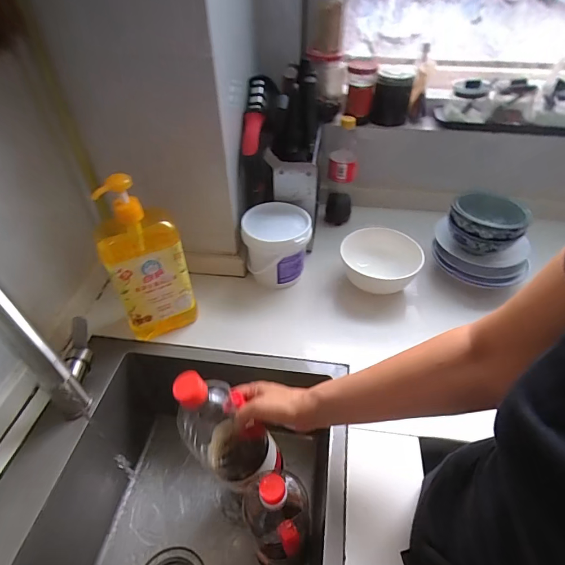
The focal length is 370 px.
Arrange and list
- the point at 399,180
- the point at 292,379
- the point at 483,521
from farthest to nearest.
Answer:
the point at 399,180, the point at 292,379, the point at 483,521

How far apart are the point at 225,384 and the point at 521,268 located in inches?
21.72

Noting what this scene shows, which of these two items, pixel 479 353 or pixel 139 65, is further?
pixel 139 65

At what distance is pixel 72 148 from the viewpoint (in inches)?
24.43

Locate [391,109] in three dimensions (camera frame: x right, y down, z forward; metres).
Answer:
(0.233, -0.373, 0.801)

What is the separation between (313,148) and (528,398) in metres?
0.594

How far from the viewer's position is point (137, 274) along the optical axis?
0.550m

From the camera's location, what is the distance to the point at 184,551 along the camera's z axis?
59.8cm

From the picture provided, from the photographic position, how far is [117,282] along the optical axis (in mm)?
549

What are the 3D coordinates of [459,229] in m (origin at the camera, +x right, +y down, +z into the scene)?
(0.317, -0.095, 0.668)

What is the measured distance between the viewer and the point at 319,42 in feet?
2.654

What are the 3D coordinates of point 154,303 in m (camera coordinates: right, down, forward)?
(-0.206, 0.034, 0.597)

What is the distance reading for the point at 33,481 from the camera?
0.509 m

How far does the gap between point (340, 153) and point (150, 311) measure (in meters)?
0.514

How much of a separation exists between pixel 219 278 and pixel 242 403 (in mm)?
340

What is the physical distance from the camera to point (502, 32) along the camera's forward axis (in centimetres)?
75.8

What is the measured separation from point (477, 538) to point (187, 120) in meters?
0.619

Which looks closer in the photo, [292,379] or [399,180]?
[292,379]

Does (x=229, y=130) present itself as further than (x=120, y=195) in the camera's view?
Yes

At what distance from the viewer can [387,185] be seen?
88.9 centimetres

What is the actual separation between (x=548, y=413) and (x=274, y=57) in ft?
2.907

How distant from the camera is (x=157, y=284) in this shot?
1.892ft

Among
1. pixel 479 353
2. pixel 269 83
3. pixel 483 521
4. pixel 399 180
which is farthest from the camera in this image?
pixel 399 180
